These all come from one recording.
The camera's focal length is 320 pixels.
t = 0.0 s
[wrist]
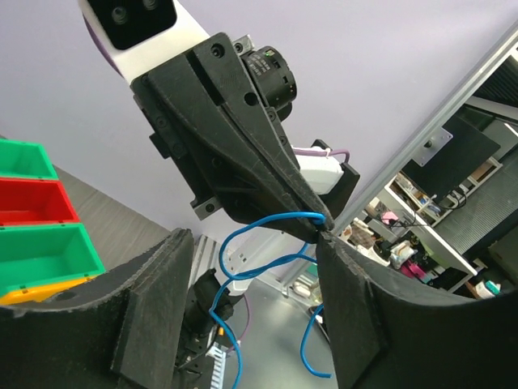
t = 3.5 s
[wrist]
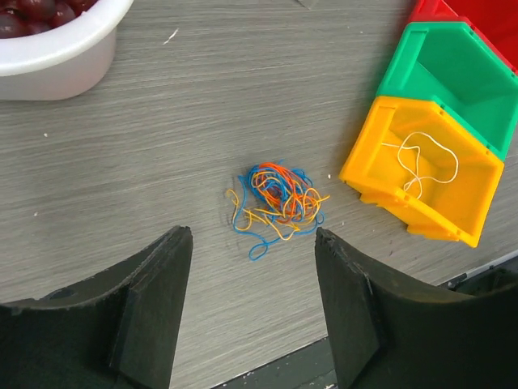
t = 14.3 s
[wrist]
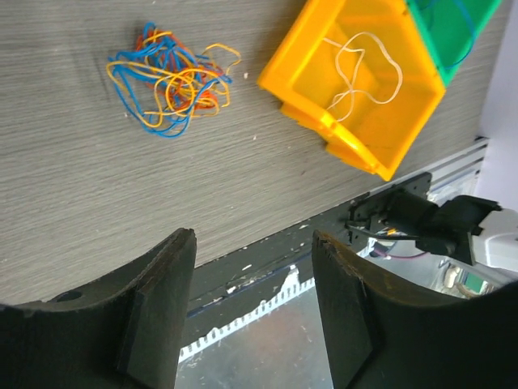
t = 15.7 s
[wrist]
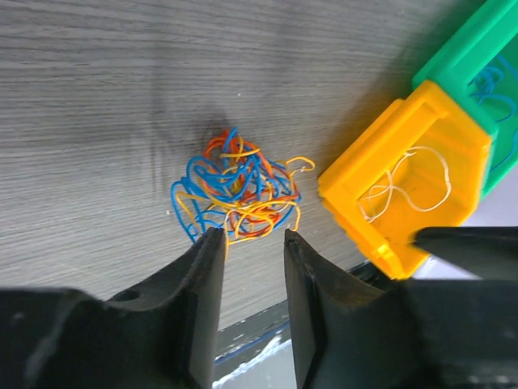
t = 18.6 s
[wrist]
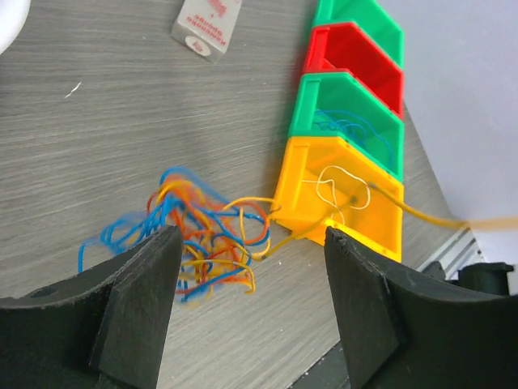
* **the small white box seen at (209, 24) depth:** 0.399 meters.
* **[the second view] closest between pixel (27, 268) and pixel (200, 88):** Pixel (27, 268).
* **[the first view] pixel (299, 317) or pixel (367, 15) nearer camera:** Pixel (367, 15).
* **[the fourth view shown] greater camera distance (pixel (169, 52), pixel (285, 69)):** Pixel (285, 69).
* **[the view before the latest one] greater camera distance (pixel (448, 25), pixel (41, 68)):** Pixel (448, 25).
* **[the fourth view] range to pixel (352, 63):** 0.224 meters.
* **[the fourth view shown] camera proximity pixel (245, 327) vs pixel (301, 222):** Pixel (301, 222).
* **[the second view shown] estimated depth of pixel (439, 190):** 0.446 meters.
